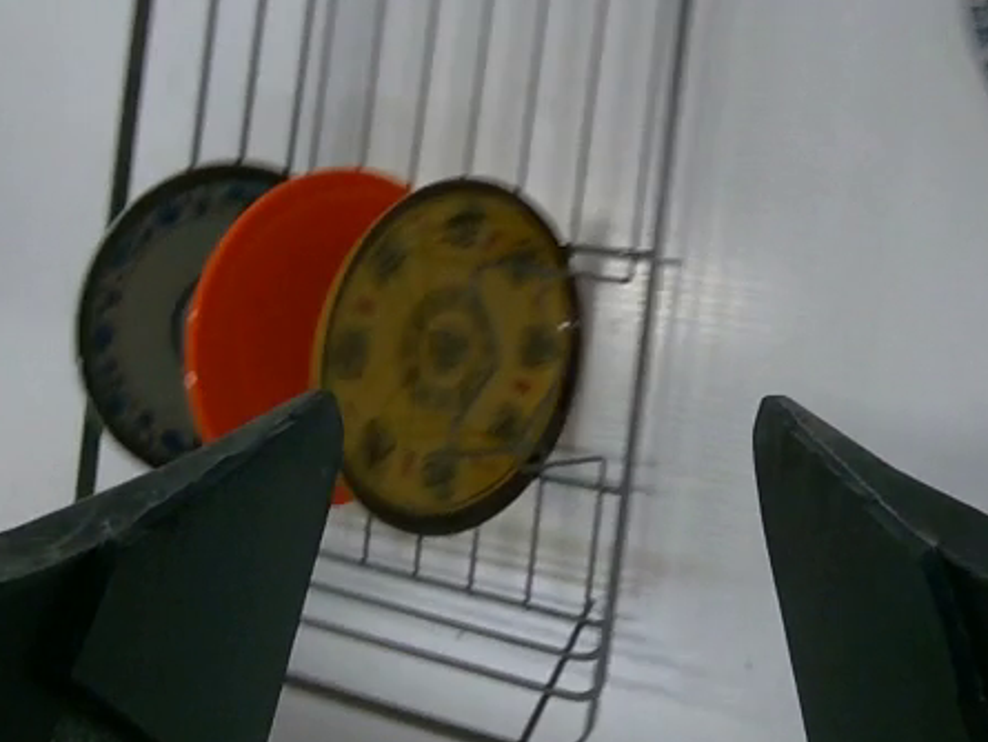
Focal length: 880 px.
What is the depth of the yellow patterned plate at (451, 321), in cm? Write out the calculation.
Actual span ≈ 14.6 cm
Opposite edges: (391, 523), (503, 187)
Span in pixels = √((503 − 391)² + (523 − 187)²) = 354 px
Depth = focal length × actual span ÷ span in pixels = 880 × 14.6 ÷ 354 = 36.3 cm
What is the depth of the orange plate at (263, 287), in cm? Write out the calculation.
Actual span ≈ 12.0 cm
Opposite edges: (202, 437), (336, 168)
Span in pixels = √((336 − 202)² + (437 − 168)²) = 301 px
Depth = focal length × actual span ÷ span in pixels = 880 × 12.0 ÷ 301 = 35.1 cm
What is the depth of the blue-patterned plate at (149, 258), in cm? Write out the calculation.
Actual span ≈ 12.3 cm
Opposite edges: (115, 439), (204, 167)
Span in pixels = √((204 − 115)² + (439 − 167)²) = 286 px
Depth = focal length × actual span ÷ span in pixels = 880 × 12.3 ÷ 286 = 37.8 cm
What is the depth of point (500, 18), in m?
0.444
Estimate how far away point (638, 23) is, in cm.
41.9
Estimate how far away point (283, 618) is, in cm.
12.3
